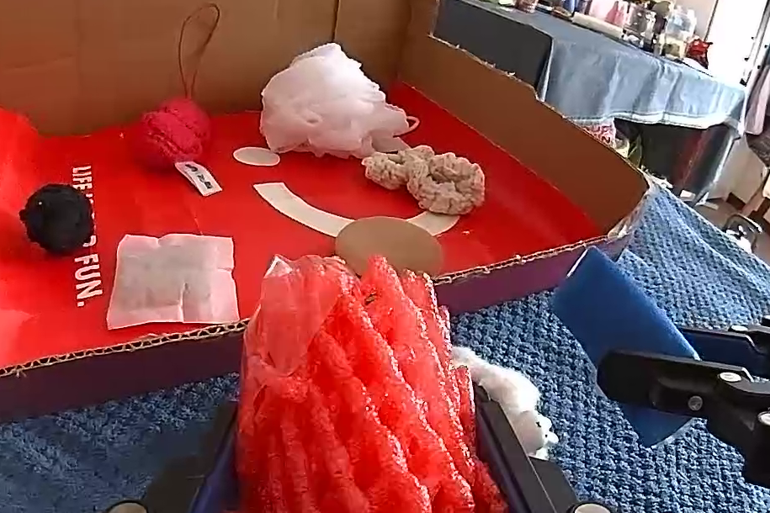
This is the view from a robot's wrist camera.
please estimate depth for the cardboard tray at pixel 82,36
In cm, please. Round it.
30 centimeters

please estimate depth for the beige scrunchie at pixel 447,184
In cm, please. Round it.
31 centimeters

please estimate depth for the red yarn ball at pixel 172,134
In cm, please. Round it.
29 centimeters

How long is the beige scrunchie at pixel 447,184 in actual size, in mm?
78 millimeters

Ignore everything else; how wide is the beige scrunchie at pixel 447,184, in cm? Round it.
3 centimeters

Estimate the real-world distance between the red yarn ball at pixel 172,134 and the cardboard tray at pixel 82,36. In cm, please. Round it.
11 centimeters

